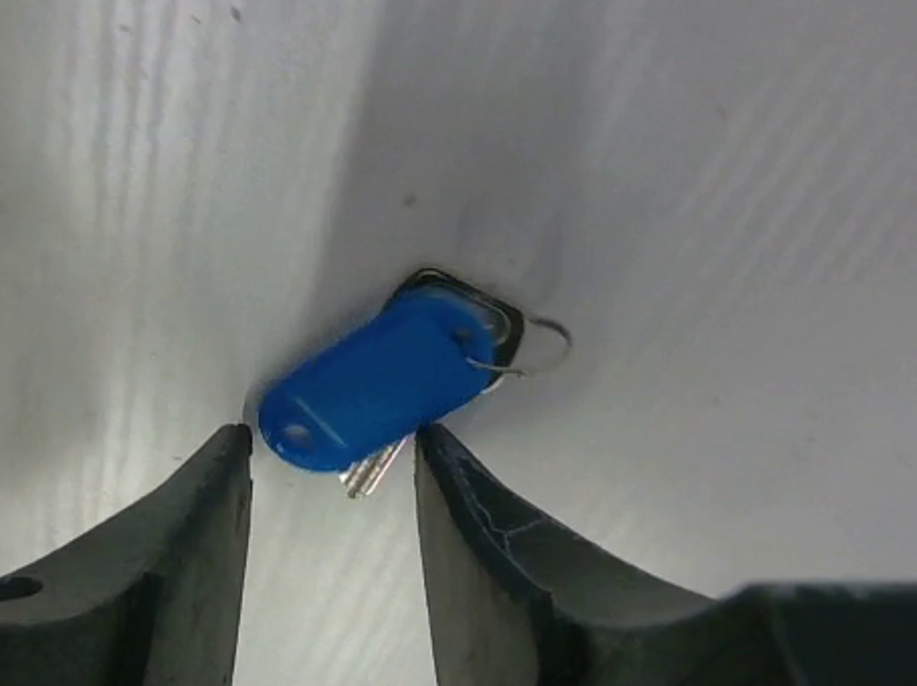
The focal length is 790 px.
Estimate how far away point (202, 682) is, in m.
0.095
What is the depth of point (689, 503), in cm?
15.1
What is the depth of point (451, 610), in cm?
10.4
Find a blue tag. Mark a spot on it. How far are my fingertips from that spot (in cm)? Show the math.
Where the fingertips would meet: at (333, 438), depth ≈ 14.9 cm
Blue tag: at (398, 372), depth ≈ 13.3 cm
Ahead = object depth − fingertip depth = 13.3 − 14.9 = -1.6 cm
Right of the fingertips ≈ 1.1 cm
Down from the fingertips ≈ -1.3 cm
Distance = √(ahead² + right² + down²) = √((-1.6)² + 1.1² + (-1.3)²) = 2.3 cm
